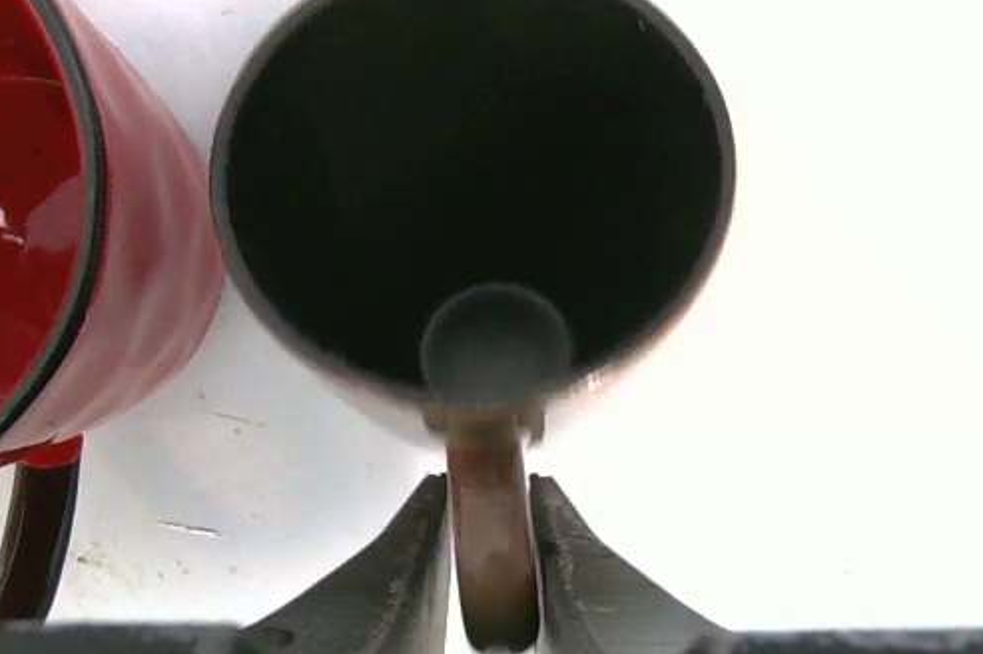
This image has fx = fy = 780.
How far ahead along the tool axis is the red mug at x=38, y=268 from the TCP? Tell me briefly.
Looks like 5.2 centimetres.

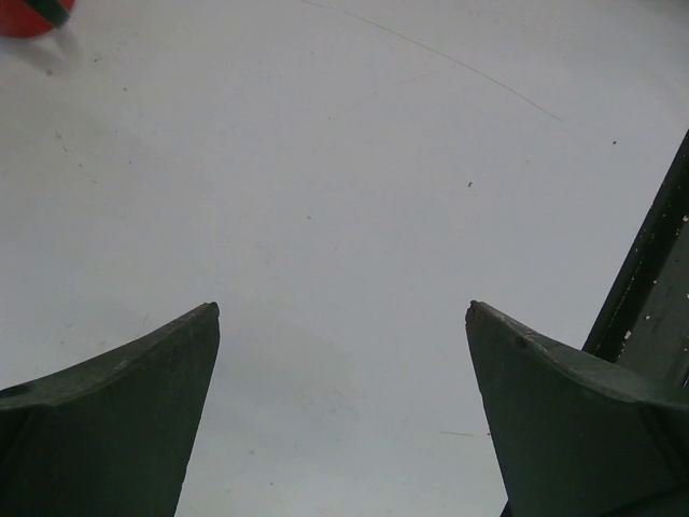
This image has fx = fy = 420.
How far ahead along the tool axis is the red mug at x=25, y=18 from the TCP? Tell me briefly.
Looks like 22.2 centimetres.

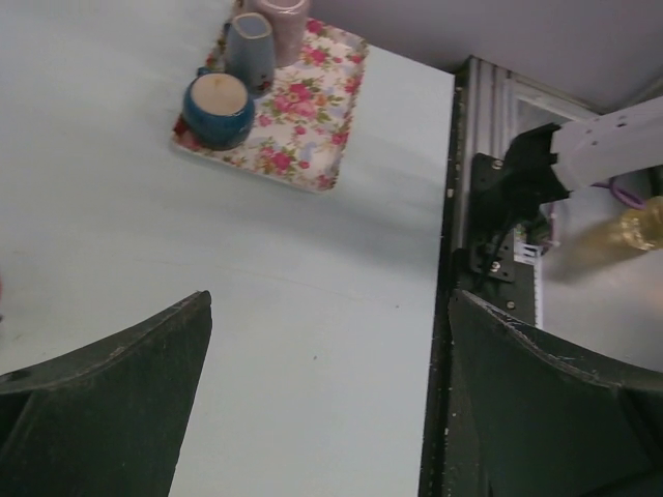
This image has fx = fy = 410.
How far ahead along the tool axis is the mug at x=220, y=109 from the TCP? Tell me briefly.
Looks like 33.9 centimetres.

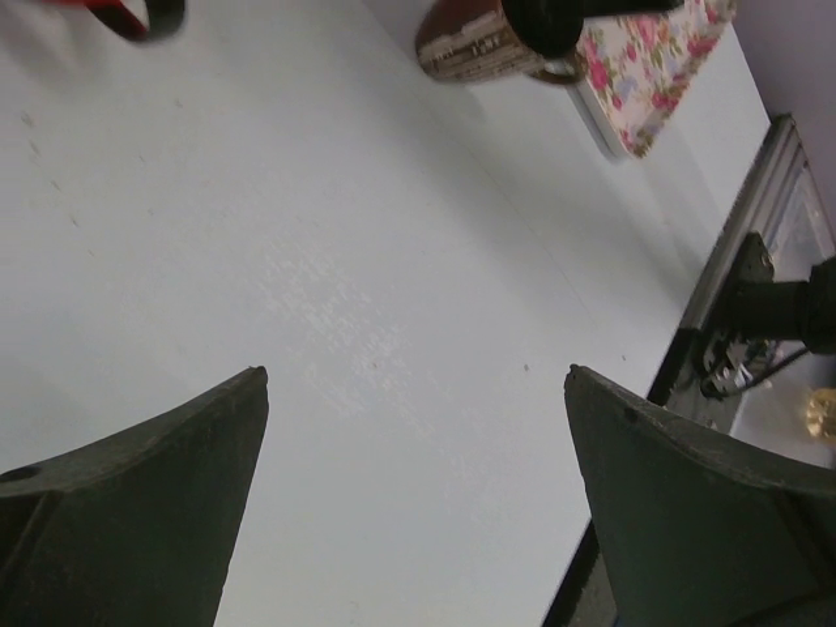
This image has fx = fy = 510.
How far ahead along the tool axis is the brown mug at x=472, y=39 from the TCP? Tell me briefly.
Looks like 20.8 centimetres.

